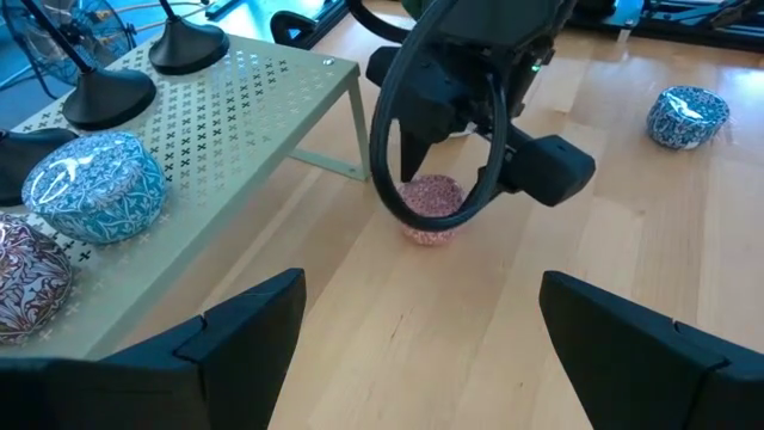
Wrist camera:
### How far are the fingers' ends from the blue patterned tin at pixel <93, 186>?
Around 186 mm, I'd say.

